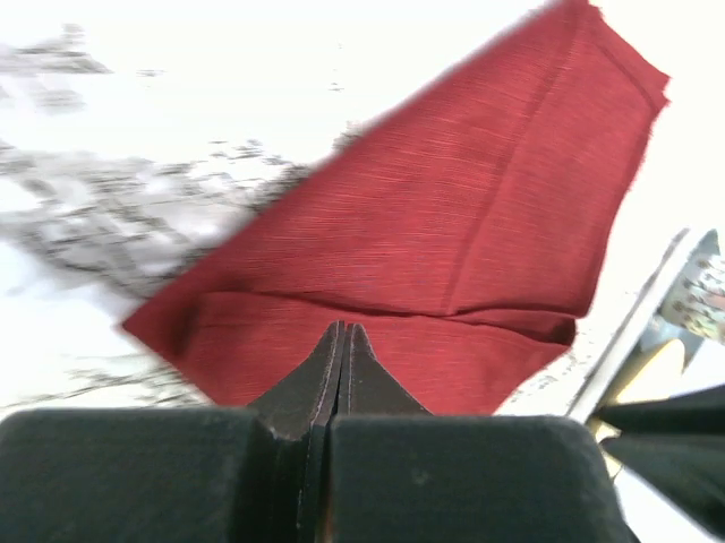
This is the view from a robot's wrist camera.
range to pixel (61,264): 5 inches
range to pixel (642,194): 14 inches
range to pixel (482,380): 12 inches
